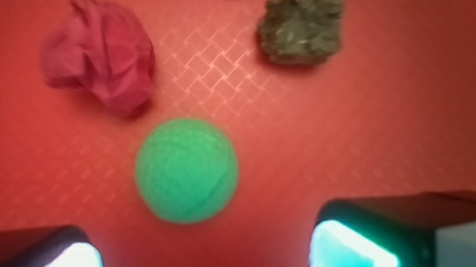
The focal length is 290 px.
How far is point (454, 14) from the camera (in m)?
0.141
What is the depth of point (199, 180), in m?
0.097
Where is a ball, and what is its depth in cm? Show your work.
Pixel: (187, 171)
Opposite edges: (186, 119), (186, 223)
Apparent span = 223 − 119 = 104 px
Physical span ≈ 3.8 cm
Depth = focal length × physical span ÷ apparent span = 290 × 3.8 ÷ 104 = 10.6 cm
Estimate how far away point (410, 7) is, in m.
0.140
